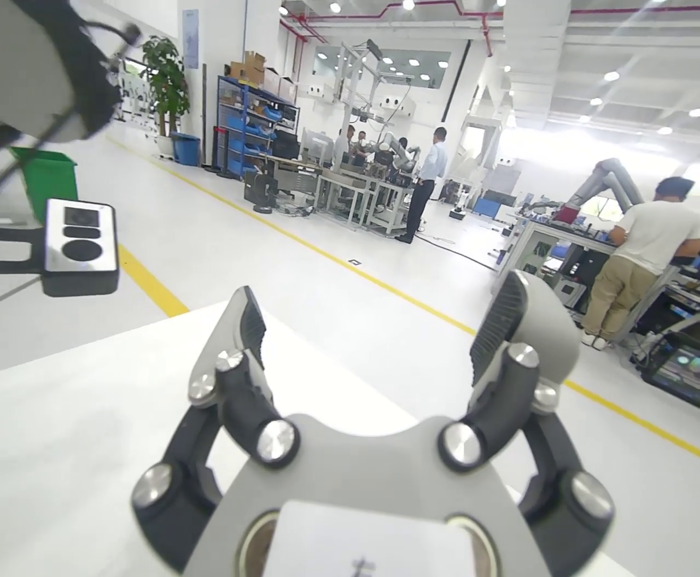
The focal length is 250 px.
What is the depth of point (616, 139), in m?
5.08
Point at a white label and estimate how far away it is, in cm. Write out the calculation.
Location: (317, 540)
Edge pixels: (273, 539), (470, 539)
Size in pixels = 470 − 273 = 197 px
Real size ≈ 3.4 cm
Depth = focal length × real size ÷ size in pixels = 250 × 3.4 ÷ 197 = 4.3 cm
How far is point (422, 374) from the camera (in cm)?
146.7
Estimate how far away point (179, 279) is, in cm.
161.2
